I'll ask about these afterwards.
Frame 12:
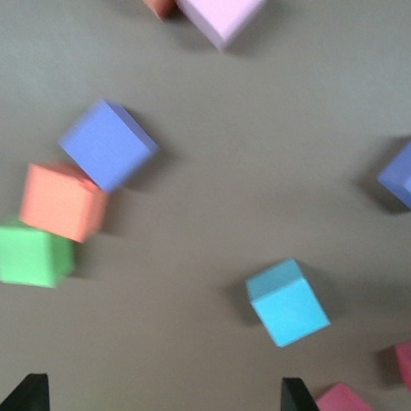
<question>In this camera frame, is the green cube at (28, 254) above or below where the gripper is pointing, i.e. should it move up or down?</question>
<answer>up</answer>
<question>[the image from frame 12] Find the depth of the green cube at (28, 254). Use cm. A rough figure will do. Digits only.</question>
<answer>40</answer>
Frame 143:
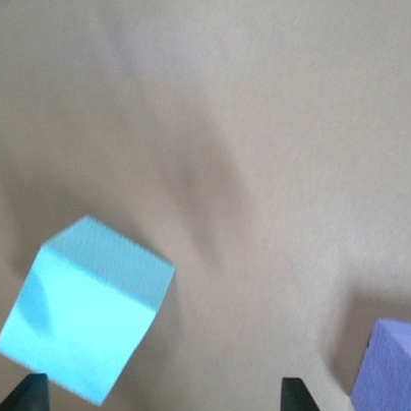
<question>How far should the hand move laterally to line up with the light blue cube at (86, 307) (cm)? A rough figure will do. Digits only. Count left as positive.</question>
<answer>+4</answer>
